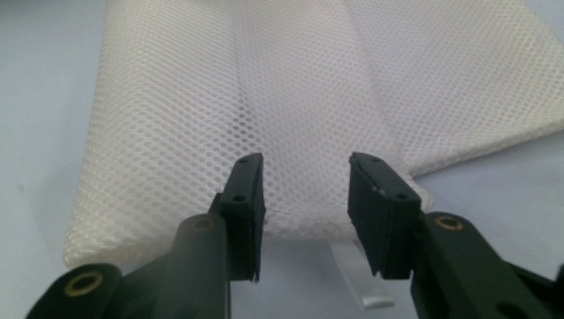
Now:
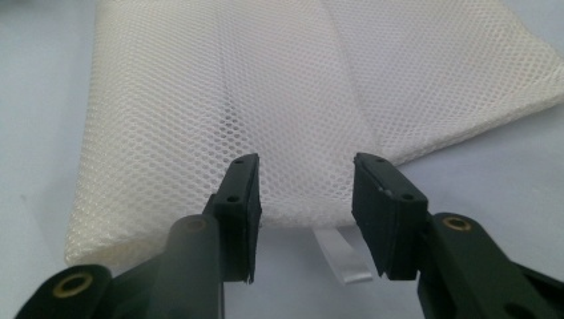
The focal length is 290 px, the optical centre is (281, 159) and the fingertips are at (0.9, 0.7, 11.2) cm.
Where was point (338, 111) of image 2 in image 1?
[356, 114]
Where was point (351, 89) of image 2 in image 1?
[371, 91]
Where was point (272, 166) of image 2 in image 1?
[286, 171]
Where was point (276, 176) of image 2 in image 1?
[291, 181]
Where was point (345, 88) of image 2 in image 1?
[364, 89]
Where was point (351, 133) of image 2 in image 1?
[371, 138]
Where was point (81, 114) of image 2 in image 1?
[87, 104]
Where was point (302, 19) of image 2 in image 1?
[322, 16]
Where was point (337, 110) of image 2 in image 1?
[355, 113]
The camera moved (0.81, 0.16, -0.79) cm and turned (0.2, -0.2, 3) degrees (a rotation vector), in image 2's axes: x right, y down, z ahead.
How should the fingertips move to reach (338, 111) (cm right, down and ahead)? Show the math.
Same point in image 1: (356, 114)
Lens distortion: small
Corrected for the turn = (356, 114) rotated by (-0.2, 0.2, -3) degrees = (355, 111)
Parallax in x = 355 − 338 = 17 px
Pixels from centre = 355 − 281 = 74 px
Depth = (focal length × move right − pixels from centre × move ahead) ÷ parallax = (290 × 0.81 − 74 × (-0.79)) ÷ 17 = (234.9 − (-58.46)) ÷ 17 = 293.36 ÷ 17 = 17.3 cm
Right of the camera = (x − centre x) × depth ÷ focal length = (338 − 281) × 17.3 ÷ 290 = 3.4 cm
Down from the camera = (y − centre y) × depth ÷ focal length = (111 − 159) × 17.3 ÷ 290 = -2.9 cm
From the fingertips = (right, down, depth) − fingertips = (3.4, -2.9, 17.3) − (0.9, 0.7, 11.2) = (2.5, -3.6, 6.1) cm
Between the fingers? no
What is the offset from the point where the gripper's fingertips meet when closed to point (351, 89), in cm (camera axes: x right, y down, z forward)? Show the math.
Same point in image 1: (371, 91)
Lens distortion: small
Corrected for the turn = (371, 91) rotated by (-0.2, 0.2, -3) degrees = (368, 87)
Parallax in x = 368 − 351 = 17 px
Pixels from centre = 368 − 281 = 87 px
Depth = (focal length × move right − pixels from centre × move ahead) ÷ parallax = (290 × 0.81 − 87 × (-0.79)) ÷ 17 = (234.9 − (-68.73)) ÷ 17 = 303.63 ÷ 17 = 17.9 cm
Right of the camera = (x − centre x) × depth ÷ focal length = (351 − 281) × 17.9 ÷ 290 = 4.3 cm
Down from the camera = (y − centre y) × depth ÷ focal length = (89 − 159) × 17.9 ÷ 290 = -4.3 cm
From the fingertips = (right, down, depth) − fingertips = (4.3, -4.3, 17.9) − (0.9, 0.7, 11.2) = (3.4, -5.0, 6.7) cm
Between the fingers? no
